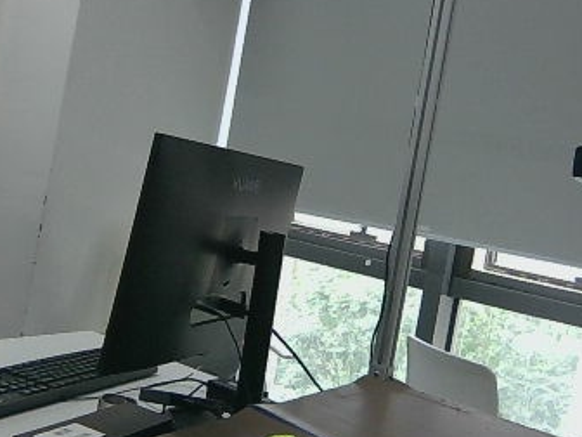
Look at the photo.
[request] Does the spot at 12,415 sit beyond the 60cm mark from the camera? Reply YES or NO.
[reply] YES
